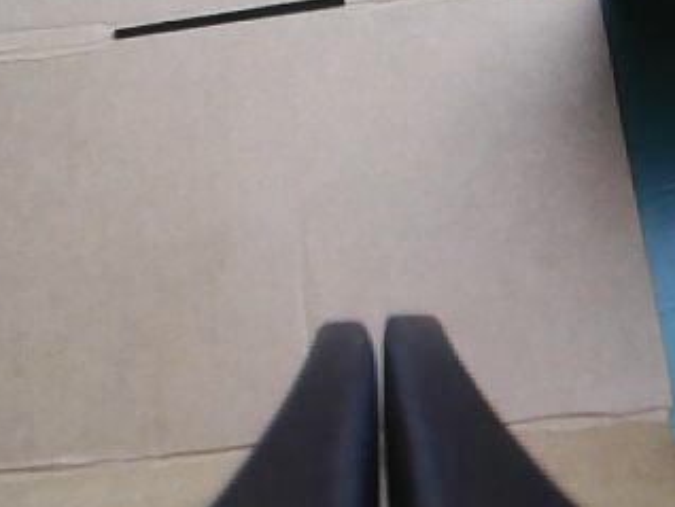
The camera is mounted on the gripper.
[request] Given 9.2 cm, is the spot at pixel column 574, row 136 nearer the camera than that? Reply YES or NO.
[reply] NO.
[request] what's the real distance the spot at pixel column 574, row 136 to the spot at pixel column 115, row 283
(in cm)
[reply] Best guess: 10.7 cm.
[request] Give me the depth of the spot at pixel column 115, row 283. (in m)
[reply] It's about 0.239 m away.
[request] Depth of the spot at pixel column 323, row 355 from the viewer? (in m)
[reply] Estimated at 0.108 m.
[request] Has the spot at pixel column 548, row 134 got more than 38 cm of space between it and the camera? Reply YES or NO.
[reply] NO.
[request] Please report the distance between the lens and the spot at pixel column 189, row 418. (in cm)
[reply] Approximately 22.9 cm.
